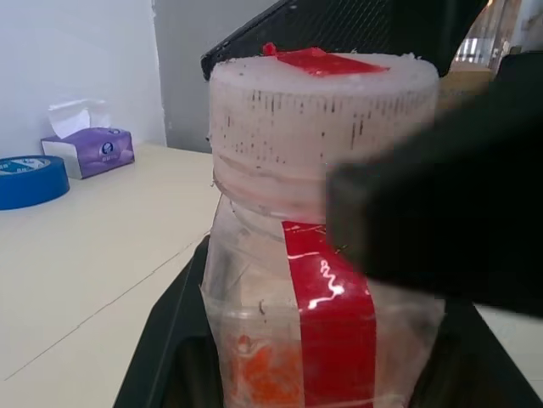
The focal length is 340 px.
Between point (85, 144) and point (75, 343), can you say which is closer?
point (75, 343)

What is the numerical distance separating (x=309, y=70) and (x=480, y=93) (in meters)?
0.029

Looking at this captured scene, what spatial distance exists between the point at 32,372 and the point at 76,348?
0.090 ft

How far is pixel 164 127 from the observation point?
83.8cm

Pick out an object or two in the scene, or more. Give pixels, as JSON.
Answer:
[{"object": "red label strip", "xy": [327, 298]}]

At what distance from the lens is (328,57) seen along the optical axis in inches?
2.50

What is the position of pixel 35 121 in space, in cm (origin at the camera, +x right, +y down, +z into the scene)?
(-40.8, -14.4, 56.8)

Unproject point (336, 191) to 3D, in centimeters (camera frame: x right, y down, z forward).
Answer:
(1.1, -0.2, 5.8)

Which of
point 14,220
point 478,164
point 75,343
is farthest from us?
point 14,220

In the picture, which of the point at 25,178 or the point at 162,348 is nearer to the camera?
the point at 162,348

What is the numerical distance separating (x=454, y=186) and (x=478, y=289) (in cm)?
1.8

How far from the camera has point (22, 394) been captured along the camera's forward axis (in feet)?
0.668

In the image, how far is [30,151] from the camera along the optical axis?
0.568 m

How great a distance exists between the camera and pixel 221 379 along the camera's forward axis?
0.062 meters

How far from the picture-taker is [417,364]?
6.1 centimetres

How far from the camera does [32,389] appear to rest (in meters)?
0.207

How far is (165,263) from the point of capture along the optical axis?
33.7 centimetres

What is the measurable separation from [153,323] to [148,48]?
0.826 meters
